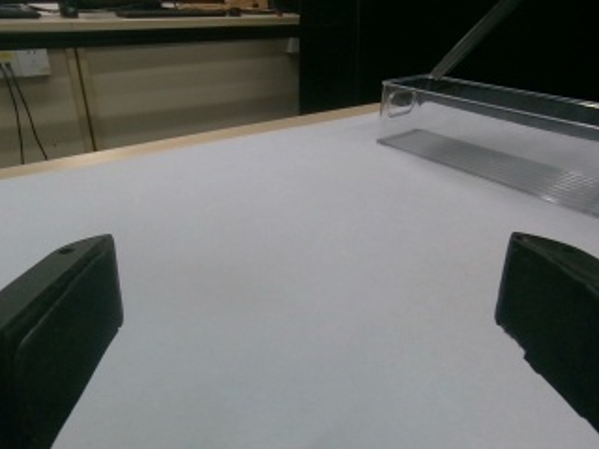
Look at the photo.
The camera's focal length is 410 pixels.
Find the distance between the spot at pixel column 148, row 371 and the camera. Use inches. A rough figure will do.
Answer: 8 inches
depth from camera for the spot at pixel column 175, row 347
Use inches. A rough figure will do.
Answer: 8 inches
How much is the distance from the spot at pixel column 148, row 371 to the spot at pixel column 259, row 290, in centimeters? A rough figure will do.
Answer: 8 centimeters
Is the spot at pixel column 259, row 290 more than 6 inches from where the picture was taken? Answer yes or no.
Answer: Yes
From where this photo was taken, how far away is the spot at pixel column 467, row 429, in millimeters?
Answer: 183 millimeters
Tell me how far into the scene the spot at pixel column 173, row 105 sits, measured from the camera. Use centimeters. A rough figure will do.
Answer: 159 centimeters
